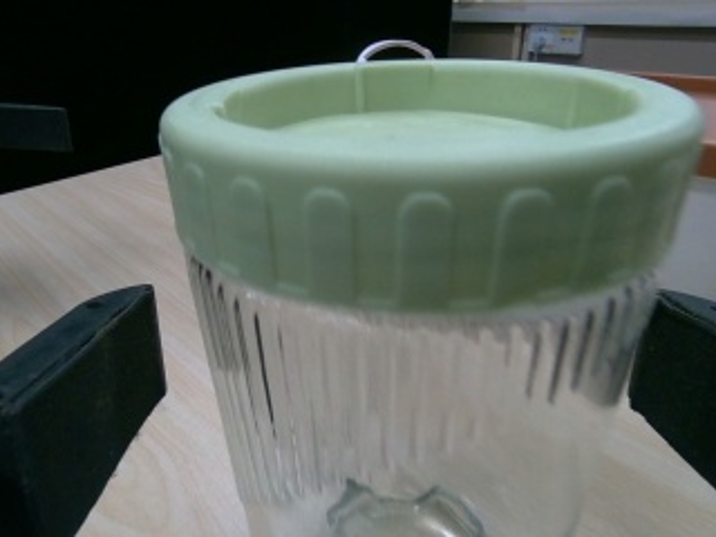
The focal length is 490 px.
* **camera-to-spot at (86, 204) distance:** 0.419m
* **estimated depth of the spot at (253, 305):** 0.063m
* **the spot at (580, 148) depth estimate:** 0.049m
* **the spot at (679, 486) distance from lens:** 0.169m
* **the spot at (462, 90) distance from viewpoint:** 0.106m
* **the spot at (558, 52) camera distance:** 1.522m
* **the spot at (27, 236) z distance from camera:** 0.366m
